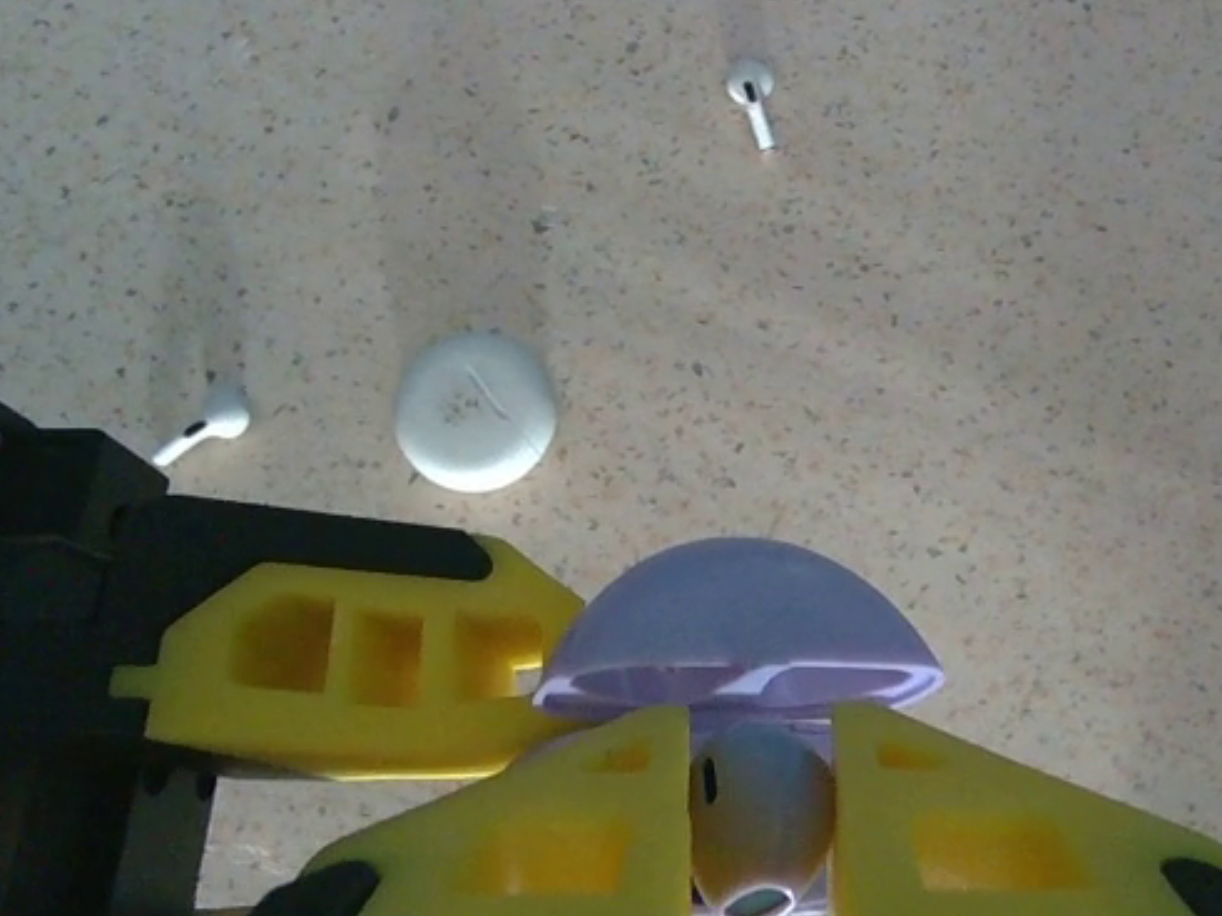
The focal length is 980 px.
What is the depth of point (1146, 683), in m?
0.315
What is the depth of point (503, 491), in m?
0.310
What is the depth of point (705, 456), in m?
0.318
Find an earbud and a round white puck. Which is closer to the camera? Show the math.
Earbud: pixel (762, 800), depth ≈ 8.5 cm
Round white puck: pixel (476, 411), depth ≈ 29.4 cm
Depths: 8.5 < 29.4
Closer to the camera: earbud
